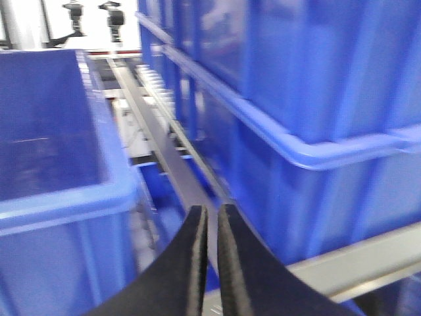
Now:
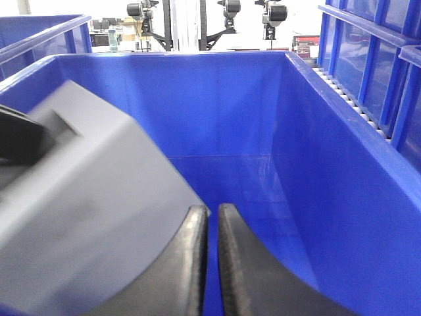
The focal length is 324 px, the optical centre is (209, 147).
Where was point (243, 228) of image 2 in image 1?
on the gripper
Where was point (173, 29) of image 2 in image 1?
[14, 32]
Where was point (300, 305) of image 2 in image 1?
on the gripper
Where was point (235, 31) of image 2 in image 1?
[82, 34]
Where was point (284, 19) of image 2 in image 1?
[123, 23]
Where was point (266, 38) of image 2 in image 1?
[114, 40]
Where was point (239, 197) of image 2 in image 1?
[54, 162]
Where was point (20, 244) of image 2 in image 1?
out of view
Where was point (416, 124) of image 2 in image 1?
[182, 96]
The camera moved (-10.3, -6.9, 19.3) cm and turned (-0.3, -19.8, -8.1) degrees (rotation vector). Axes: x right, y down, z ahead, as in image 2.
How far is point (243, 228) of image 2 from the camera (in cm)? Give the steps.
Same point in image 1: it moves with the camera, so can't triangulate
Depth ≈ 9.7 cm
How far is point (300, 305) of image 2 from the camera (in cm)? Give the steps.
Same point in image 1: it moves with the camera, so can't triangulate
Depth ≈ 6.0 cm
